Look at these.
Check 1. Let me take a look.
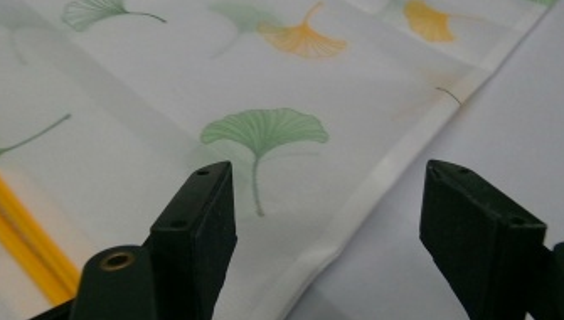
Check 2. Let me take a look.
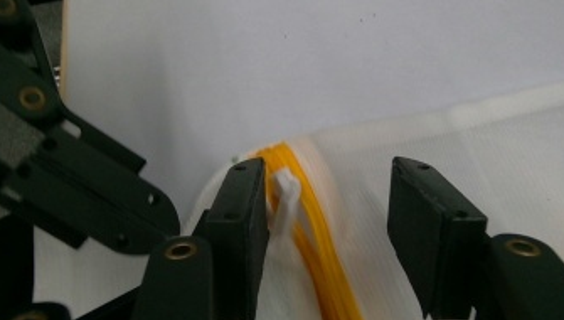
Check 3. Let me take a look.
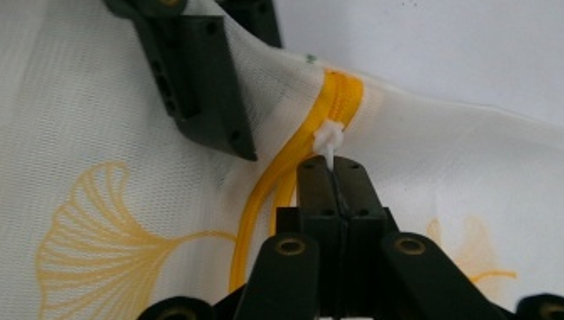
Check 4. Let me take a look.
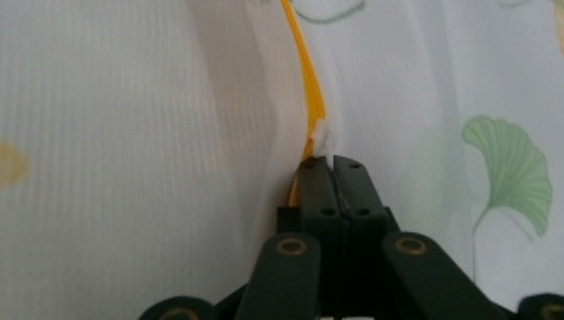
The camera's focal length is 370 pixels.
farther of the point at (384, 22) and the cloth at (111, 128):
The point at (384, 22)
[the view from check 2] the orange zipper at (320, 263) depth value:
12 cm
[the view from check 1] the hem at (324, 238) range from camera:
15 cm
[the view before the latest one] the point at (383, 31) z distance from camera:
17 cm
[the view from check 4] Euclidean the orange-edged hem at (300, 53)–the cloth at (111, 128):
6 cm
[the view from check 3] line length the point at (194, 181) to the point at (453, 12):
16 cm
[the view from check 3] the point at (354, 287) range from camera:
7 cm
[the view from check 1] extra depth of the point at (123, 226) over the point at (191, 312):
8 cm
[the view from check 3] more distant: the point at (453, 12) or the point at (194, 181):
The point at (453, 12)
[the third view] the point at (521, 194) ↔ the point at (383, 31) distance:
10 cm
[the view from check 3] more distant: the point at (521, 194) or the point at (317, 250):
The point at (521, 194)
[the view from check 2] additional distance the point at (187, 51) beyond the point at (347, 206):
5 cm
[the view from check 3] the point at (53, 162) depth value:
11 cm
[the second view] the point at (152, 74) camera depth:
17 cm
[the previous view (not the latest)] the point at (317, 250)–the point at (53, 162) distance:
9 cm
